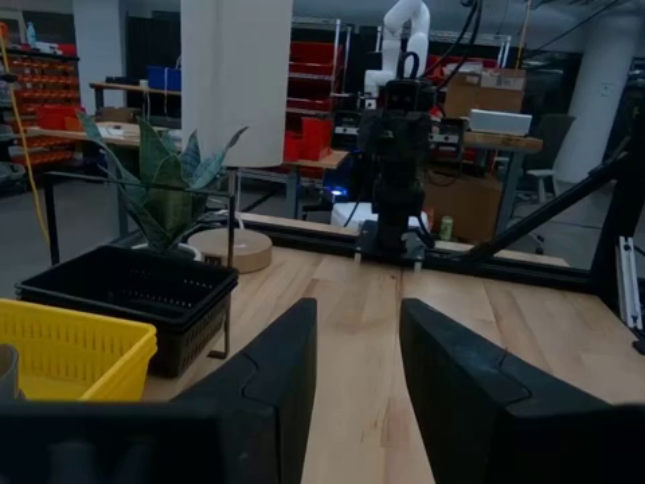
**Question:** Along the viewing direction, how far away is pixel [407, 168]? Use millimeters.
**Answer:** 694 mm

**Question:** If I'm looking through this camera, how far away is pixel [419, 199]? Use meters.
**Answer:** 0.751 m

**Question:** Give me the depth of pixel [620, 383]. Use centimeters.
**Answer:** 52.0 cm

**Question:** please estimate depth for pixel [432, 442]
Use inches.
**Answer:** 3.3 in

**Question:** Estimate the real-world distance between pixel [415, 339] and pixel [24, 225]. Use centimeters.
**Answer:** 374.7 cm

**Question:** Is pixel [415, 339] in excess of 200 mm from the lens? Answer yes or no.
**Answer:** no

